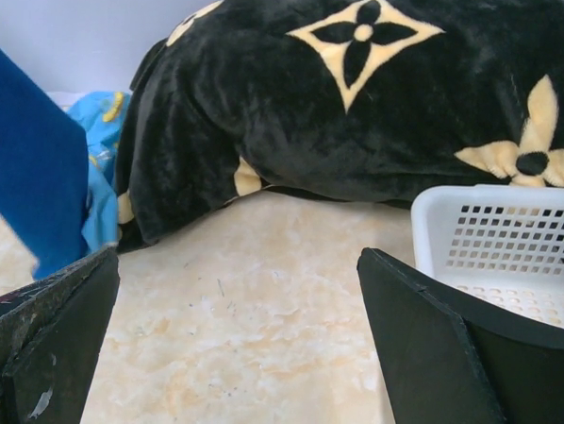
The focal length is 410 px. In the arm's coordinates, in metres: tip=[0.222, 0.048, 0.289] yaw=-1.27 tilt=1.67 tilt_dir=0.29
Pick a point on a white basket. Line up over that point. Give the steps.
White basket: pixel (540, 248)
Going straight down, the gripper lands: below the image
Offset right in the image ≈ 0.267 m
Offset up in the image ≈ 0.160 m
Image right, in the arm's axes = (cos(yaw), sin(yaw)) = (cos(-1.27), sin(-1.27)) = (0.296, -0.955)
Image up, in the arm's axes = (-sin(yaw), cos(yaw)) = (0.955, 0.296)
Move = offset right * image right + offset up * image up = 0.267 * (0.296, -0.955) + 0.160 * (0.955, 0.296) = (0.232, -0.208) m
Goal = tip + move = (0.222, 0.048) + (0.232, -0.208) = (0.454, -0.160) m
Length of the move = sqrt(0.232^2 + (-0.208)^2) = 0.312 m
Already lined up (within 0.02 m)? 0.312 >= 0.02, so no
